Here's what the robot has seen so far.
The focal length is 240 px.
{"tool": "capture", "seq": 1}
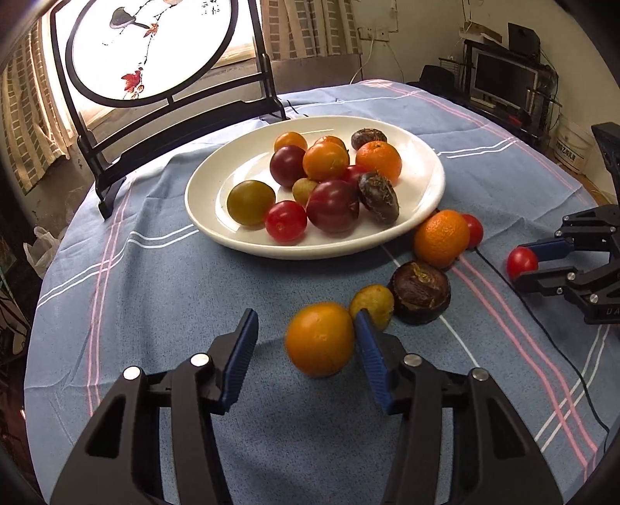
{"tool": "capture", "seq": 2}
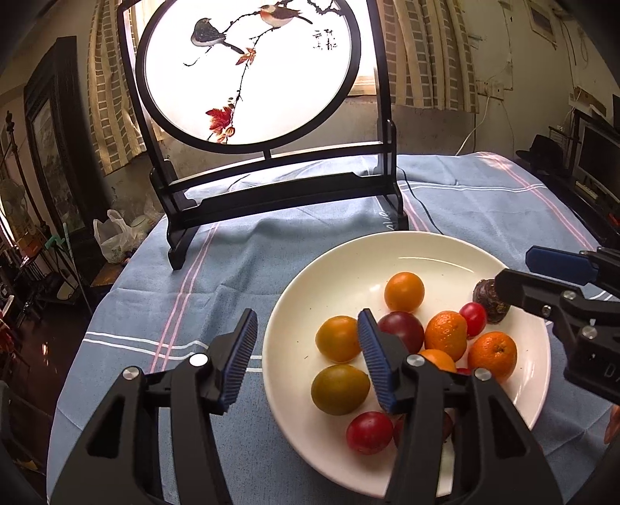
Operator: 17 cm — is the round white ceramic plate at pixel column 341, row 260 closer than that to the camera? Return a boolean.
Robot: false
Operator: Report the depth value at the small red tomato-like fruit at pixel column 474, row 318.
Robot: The small red tomato-like fruit at pixel column 474, row 318 sits about 16.0 cm away.
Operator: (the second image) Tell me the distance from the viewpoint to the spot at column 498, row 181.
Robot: That's 38.5 cm.
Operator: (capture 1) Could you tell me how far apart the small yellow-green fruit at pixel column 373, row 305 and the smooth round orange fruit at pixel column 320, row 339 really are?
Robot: Approximately 3.7 cm.
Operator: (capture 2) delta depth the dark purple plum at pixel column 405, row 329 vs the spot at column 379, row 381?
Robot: Roughly 8.1 cm.
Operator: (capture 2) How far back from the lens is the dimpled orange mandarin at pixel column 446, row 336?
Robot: 14.4 cm, roughly.
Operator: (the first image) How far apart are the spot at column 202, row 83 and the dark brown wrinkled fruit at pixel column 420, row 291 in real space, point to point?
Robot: I'd say 111.3 cm.
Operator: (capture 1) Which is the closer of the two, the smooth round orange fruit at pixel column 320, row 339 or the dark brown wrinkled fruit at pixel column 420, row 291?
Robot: The smooth round orange fruit is closer to the camera.
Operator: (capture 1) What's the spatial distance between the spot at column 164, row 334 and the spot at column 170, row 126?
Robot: Roughly 35.3 cm.
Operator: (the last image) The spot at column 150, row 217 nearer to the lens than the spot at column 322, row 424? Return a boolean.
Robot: false
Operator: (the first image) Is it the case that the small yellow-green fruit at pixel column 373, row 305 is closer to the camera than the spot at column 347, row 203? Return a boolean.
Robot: true
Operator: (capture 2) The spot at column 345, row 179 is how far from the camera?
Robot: The spot at column 345, row 179 sits about 33.3 cm away.
